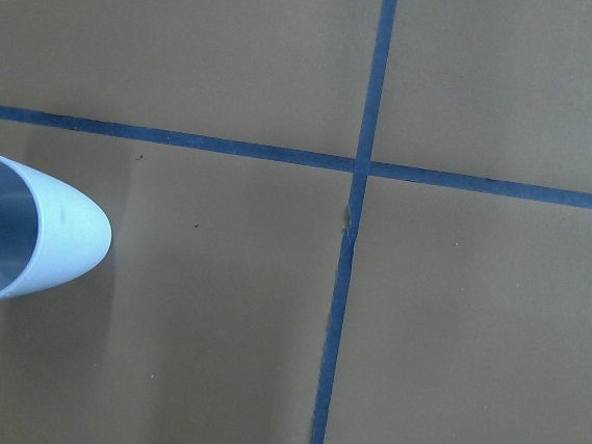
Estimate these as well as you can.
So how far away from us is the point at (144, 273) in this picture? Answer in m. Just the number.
0.35
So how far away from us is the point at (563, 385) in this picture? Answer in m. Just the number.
0.32
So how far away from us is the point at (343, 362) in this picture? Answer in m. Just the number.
0.33
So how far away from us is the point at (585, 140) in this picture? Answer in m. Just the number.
0.33
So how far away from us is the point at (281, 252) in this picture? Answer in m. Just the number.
0.34
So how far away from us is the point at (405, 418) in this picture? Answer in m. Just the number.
0.33
